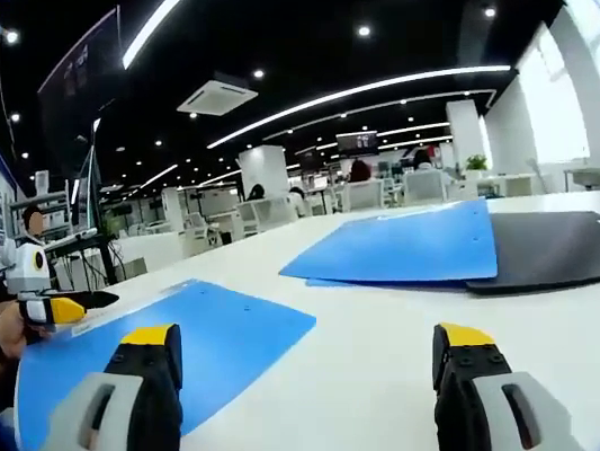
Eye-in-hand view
How far do you reckon point (448, 103) is from point (154, 241) in cm?
626 cm.
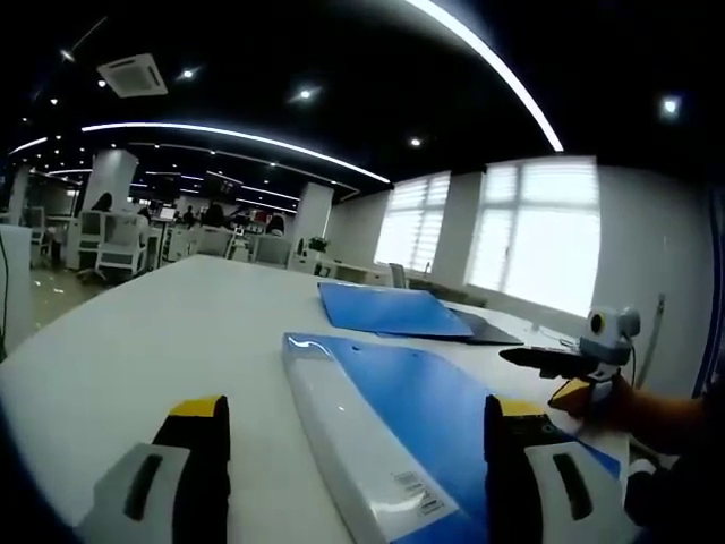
How far do you reckon point (412, 467) is from point (228, 253) in cm?
278 cm.
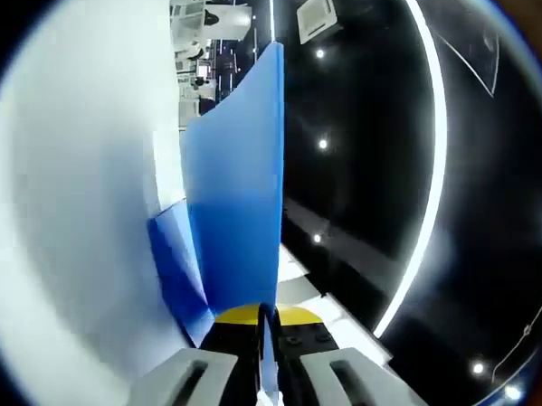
How far do you reckon point (380, 305) is from point (298, 264) in cm?
204 cm.
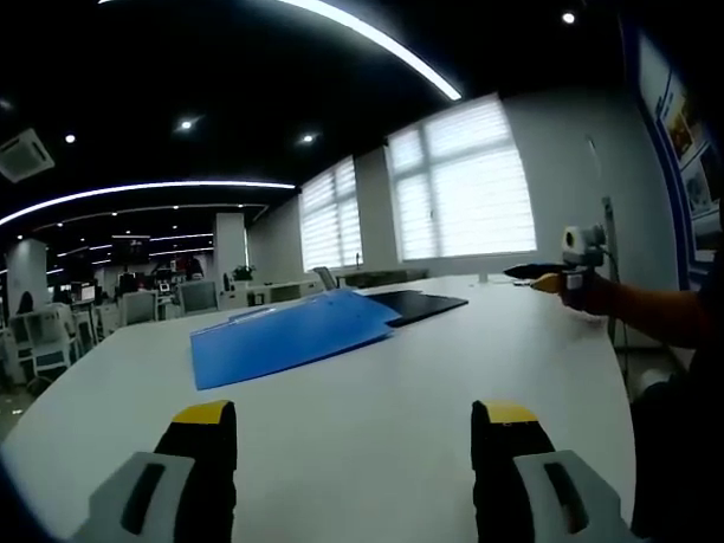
How far do you reckon point (422, 154) is from point (167, 254) in cm?
618 cm.
